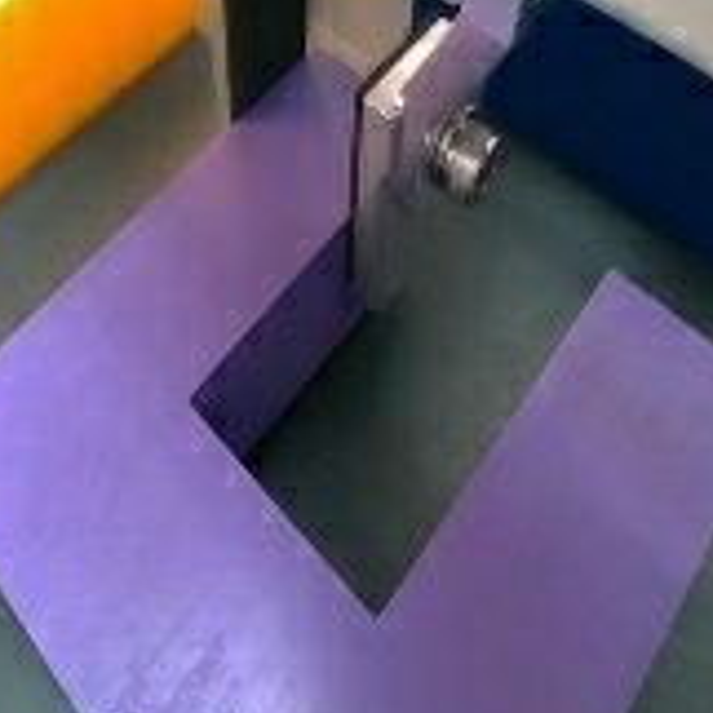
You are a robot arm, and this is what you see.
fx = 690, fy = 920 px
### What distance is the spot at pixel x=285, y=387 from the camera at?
The camera is 145 millimetres from the spot at pixel x=285, y=387.

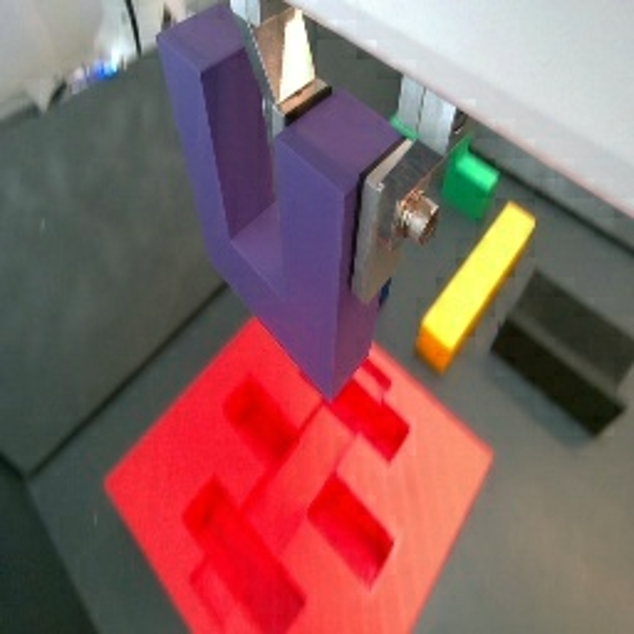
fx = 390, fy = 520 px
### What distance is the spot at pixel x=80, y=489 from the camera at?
The camera is 365 millimetres from the spot at pixel x=80, y=489.

